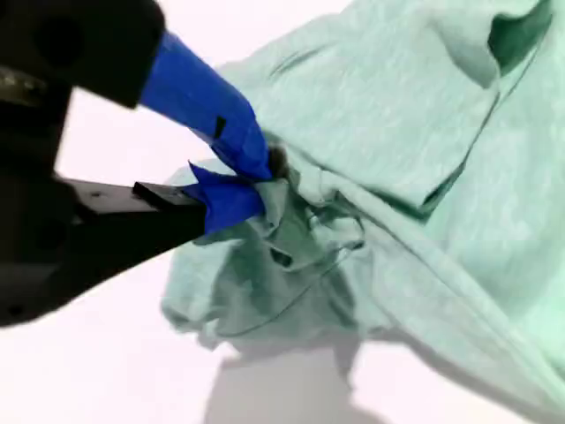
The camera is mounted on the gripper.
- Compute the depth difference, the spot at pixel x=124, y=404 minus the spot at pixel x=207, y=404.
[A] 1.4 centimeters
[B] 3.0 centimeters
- B
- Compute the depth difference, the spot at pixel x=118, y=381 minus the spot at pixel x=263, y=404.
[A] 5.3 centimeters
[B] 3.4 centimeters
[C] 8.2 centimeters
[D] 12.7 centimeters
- A
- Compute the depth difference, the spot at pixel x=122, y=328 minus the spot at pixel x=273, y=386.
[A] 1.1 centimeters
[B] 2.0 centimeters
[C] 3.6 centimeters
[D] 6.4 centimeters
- D
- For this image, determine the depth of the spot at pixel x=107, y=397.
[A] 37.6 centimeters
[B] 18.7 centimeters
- B
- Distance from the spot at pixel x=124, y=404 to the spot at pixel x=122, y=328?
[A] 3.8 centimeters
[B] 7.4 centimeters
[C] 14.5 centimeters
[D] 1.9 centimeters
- A
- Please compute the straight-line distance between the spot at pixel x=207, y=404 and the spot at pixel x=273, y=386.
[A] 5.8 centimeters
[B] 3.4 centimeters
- B
